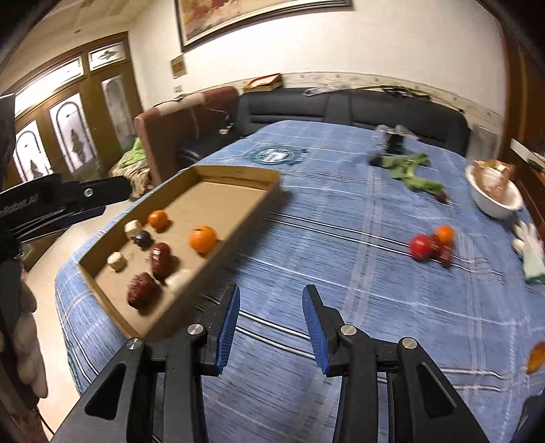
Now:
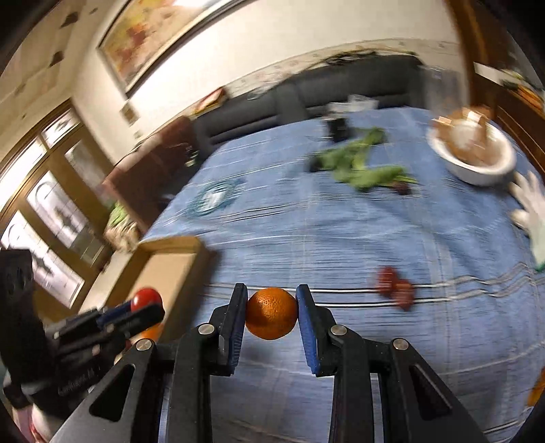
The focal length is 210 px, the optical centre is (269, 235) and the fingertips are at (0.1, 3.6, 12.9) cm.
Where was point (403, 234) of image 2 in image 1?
[443, 222]
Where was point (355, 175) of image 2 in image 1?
[410, 177]
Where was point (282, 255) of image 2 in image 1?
[355, 209]
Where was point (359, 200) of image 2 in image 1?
[412, 193]
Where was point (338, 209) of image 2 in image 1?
[398, 193]
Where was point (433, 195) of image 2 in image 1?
[461, 210]
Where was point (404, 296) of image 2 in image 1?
[446, 254]
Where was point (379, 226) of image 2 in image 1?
[426, 212]
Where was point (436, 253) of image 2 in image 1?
[463, 240]
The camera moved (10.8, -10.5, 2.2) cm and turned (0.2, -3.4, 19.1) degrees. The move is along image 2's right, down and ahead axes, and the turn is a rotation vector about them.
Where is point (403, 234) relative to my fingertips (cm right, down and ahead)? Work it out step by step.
Match in image 1: (443, 222)
Lens distortion: too large to triangulate
Depth ~ 19.7 cm
Right of the camera ~ 14.8 cm
Down from the camera ~ 0.0 cm
Offset = (right, down, depth) - fingertips = (14.8, 0.0, 19.7) - (0.1, 3.6, 12.9) = (14.7, -3.6, 6.8) cm
Between the fingers? no
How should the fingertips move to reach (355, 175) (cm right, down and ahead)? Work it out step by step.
Match in image 1: (410, 177)
Lens distortion: too large to triangulate
Depth ~ 28.8 cm
Right of the camera ~ 13.0 cm
Down from the camera ~ -9.0 cm
Offset = (right, down, depth) - fingertips = (13.0, -9.0, 28.8) - (0.1, 3.6, 12.9) = (12.9, -12.6, 15.9) cm
Between the fingers? no
